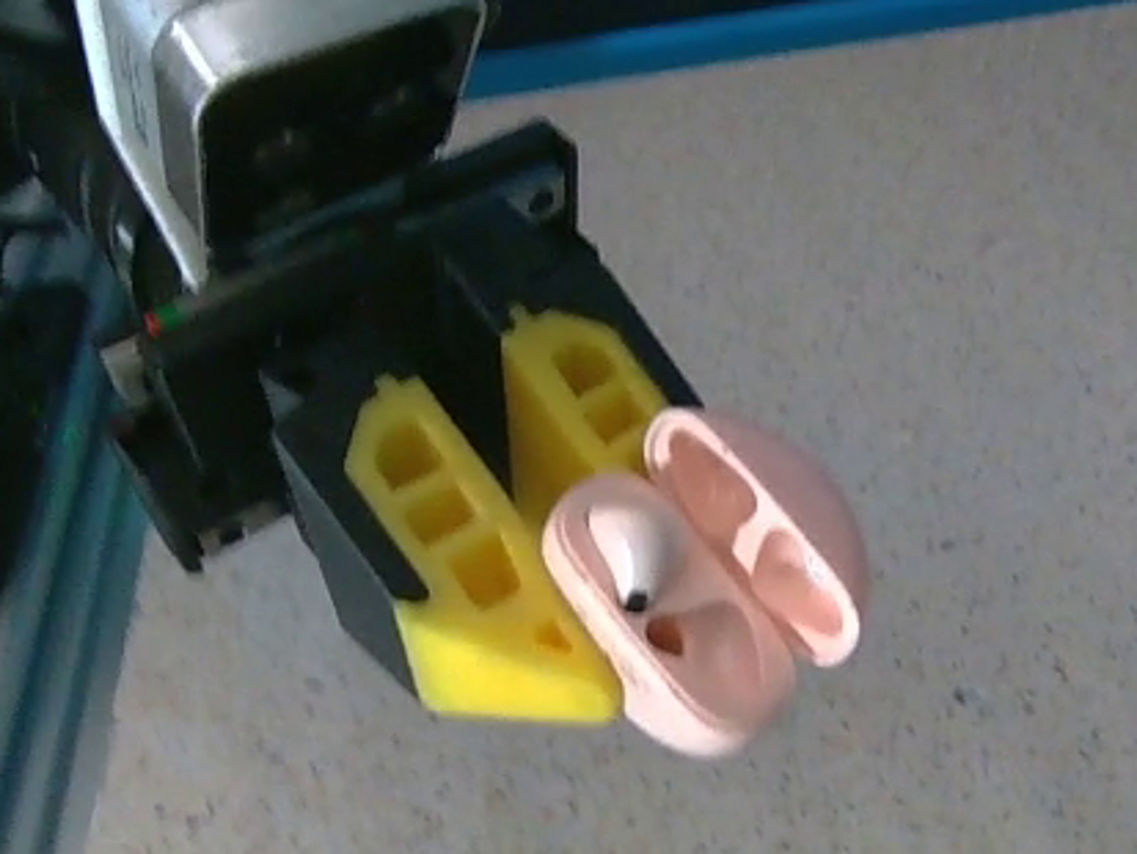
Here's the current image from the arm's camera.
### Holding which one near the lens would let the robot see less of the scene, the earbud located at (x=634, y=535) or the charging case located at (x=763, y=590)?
the charging case

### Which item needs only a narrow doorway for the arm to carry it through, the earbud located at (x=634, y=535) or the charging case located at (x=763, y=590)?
the earbud

